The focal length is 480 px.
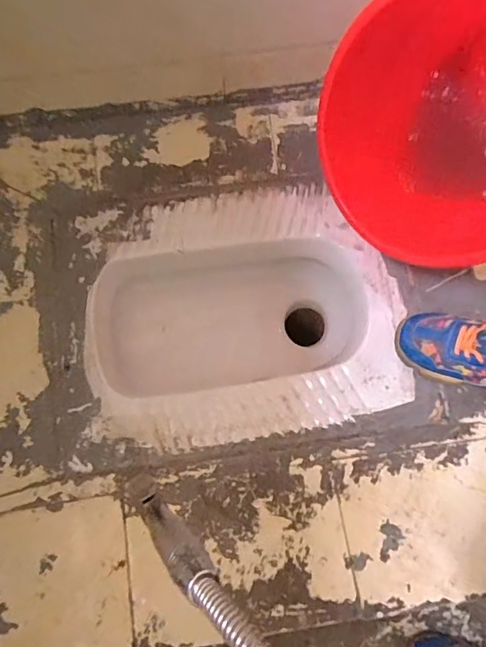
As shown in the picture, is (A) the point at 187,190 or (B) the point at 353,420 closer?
(B) the point at 353,420

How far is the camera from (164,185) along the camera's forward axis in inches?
30.51

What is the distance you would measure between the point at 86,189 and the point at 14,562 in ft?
1.787

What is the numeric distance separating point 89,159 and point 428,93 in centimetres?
52.7

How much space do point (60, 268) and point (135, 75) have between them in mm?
309

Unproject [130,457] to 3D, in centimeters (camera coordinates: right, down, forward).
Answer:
(-15.8, 18.8, 67.6)

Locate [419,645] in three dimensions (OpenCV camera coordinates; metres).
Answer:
(0.275, 0.503, 0.750)

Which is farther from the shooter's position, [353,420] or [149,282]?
[149,282]

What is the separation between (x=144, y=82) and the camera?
0.730 meters

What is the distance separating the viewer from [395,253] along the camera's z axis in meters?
0.618

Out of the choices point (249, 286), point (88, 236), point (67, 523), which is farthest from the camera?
point (249, 286)

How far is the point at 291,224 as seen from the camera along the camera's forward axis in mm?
771

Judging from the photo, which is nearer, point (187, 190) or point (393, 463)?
point (393, 463)

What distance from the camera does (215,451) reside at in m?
0.684

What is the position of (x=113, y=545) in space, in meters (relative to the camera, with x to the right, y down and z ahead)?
(-0.173, 0.298, 0.643)

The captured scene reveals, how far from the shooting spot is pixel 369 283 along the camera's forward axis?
74.7cm

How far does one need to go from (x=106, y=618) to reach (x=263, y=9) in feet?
2.702

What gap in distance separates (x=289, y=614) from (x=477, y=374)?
15.88 inches

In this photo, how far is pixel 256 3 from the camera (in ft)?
2.083

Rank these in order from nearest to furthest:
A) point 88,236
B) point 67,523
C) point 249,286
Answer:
point 67,523, point 88,236, point 249,286

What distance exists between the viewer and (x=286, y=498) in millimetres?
665

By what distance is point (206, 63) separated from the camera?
70.9 cm

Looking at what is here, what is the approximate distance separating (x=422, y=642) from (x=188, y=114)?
93.1cm
